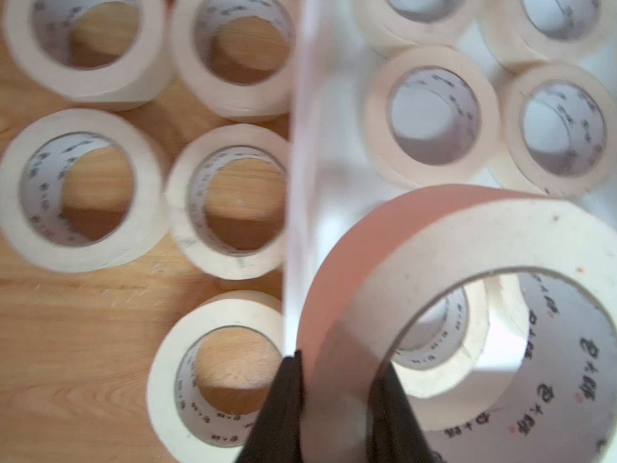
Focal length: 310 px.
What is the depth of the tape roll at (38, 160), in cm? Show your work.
True span ≈ 11.3 cm
Edges: (79, 272), (82, 109)
Span in pixels = √((82 − 79)² + (272 − 109)²) = 163 px
Depth = focal length × true span / span in pixels = 310 × 11.3 / 163 = 21.5 cm
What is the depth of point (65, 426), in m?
0.24
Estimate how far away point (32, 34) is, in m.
0.23
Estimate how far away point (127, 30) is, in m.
0.27
